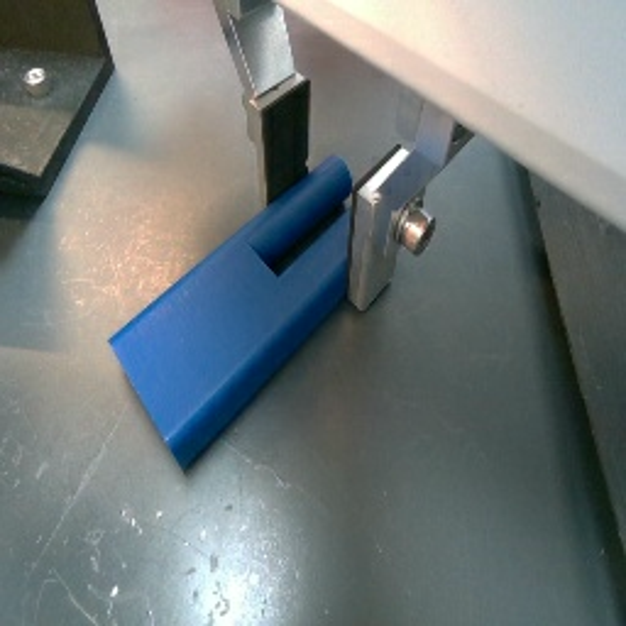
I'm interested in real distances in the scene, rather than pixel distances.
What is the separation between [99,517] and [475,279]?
0.141m

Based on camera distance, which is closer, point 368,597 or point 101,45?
point 368,597

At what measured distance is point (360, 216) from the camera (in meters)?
0.116

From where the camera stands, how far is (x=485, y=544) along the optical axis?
0.347 feet

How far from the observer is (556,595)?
0.330ft

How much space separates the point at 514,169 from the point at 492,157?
0.035 feet

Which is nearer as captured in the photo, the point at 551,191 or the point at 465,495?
the point at 465,495

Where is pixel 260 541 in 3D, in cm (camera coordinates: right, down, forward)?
(-1.3, 4.8, 10.5)

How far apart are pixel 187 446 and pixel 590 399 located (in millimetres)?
121

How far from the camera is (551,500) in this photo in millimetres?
111

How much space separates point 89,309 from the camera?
0.138m

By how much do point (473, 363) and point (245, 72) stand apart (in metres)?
0.108

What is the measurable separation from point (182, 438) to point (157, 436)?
0.013m

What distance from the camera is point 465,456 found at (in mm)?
117

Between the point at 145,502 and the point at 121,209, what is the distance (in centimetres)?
9.5

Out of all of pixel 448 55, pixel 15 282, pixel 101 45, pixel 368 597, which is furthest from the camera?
pixel 101 45

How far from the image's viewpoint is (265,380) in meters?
0.123

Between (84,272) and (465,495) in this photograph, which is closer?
(465,495)

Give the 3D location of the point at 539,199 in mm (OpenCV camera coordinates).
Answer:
(94, -35, 153)

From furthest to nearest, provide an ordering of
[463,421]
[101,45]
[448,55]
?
[101,45] → [463,421] → [448,55]

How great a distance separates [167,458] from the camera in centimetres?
11.5

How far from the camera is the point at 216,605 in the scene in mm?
99

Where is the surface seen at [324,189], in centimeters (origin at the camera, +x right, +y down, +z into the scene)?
(0.7, -3.8, 15.6)
